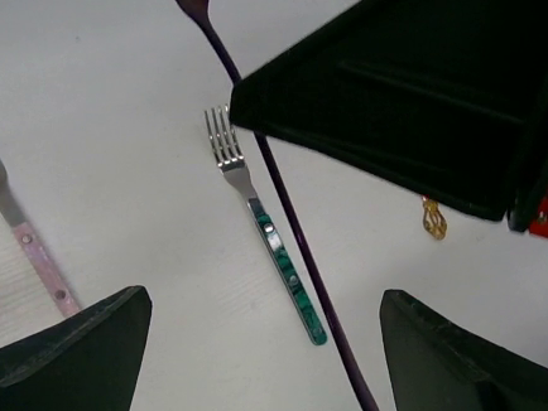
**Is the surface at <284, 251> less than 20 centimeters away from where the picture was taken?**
No

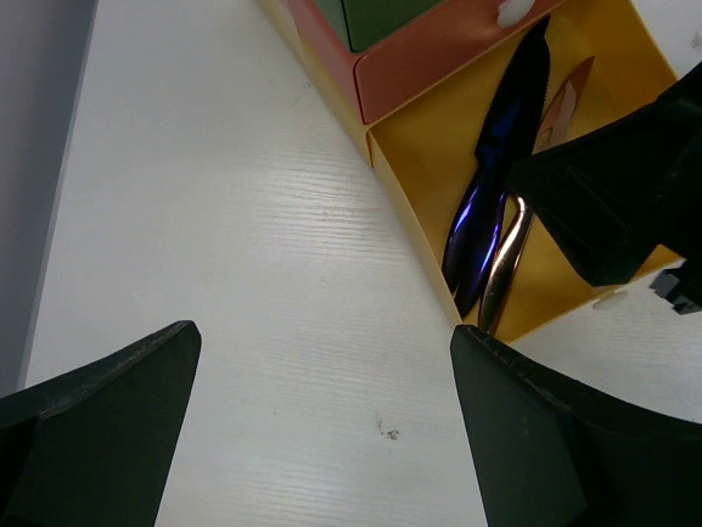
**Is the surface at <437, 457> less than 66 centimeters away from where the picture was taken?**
Yes

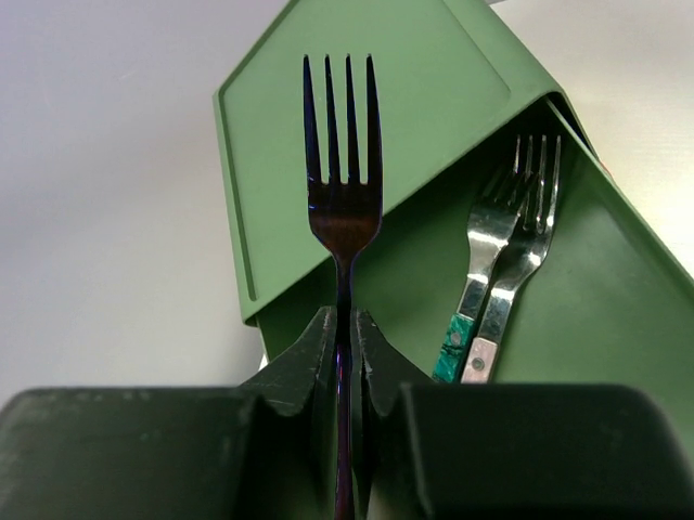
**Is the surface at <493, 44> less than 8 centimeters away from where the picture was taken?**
No

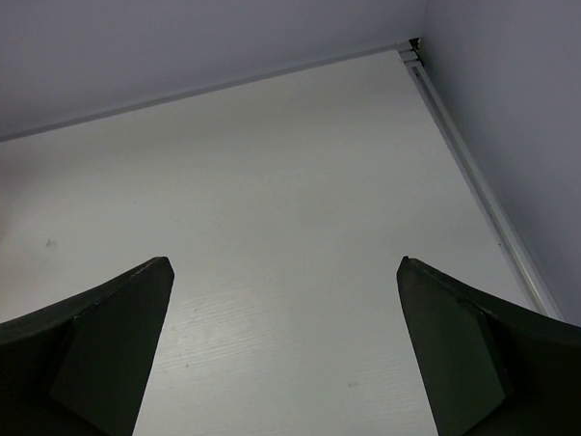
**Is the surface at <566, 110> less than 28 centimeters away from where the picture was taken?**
No

